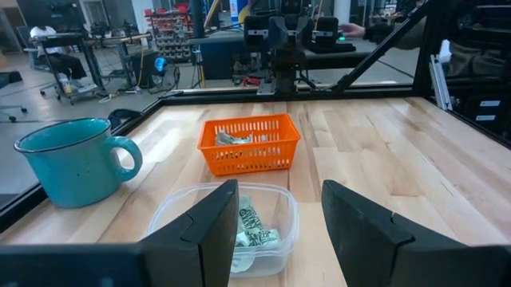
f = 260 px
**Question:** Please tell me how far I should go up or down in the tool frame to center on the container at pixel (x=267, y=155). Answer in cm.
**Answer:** 9.3cm down

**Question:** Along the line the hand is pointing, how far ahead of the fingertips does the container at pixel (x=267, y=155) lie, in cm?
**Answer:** approx. 27.3cm

